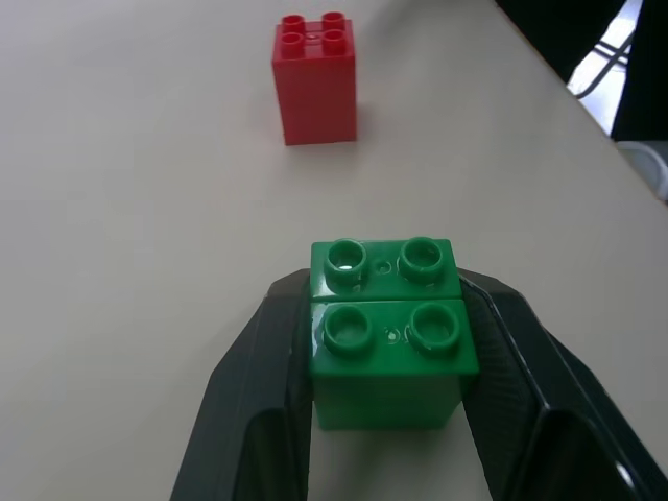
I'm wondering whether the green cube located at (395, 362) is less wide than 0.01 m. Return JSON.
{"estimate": false}
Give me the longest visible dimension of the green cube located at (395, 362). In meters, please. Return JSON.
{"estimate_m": 0.044}
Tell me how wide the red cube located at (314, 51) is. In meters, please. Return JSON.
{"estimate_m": 0.030}
